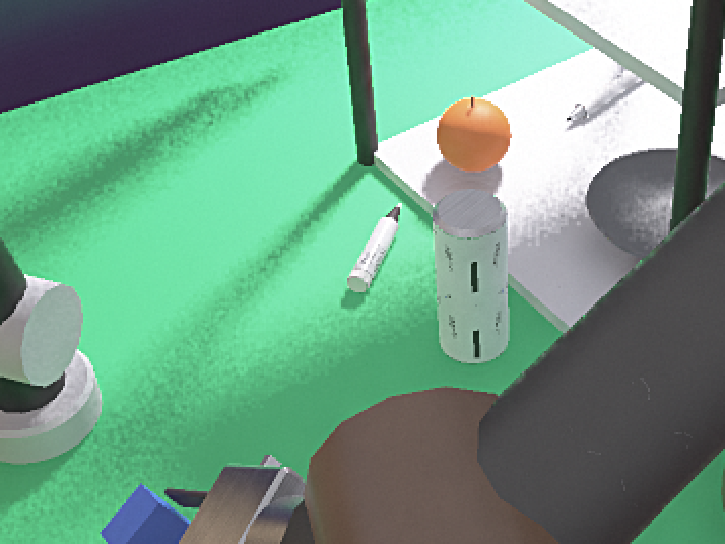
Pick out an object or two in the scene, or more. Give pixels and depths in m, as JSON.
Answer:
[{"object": "marker", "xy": [374, 252], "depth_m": 1.082}, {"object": "block", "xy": [145, 530], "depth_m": 0.750}, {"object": "can", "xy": [472, 275], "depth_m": 0.937}]

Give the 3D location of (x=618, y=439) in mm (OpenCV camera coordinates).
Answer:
(104, 68, 537)

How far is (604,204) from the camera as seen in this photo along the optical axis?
1086 millimetres

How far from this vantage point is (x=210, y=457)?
0.958 meters

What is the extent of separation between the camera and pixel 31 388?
94.5 centimetres

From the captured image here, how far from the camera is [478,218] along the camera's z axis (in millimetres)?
923

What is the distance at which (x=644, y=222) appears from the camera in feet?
3.555

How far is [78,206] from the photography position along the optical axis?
118.5 cm

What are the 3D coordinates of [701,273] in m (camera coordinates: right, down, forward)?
(0.145, 0.001, 0.558)

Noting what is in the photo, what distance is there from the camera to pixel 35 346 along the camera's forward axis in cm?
90.6

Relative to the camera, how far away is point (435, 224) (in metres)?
0.928

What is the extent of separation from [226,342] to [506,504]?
1.769 feet
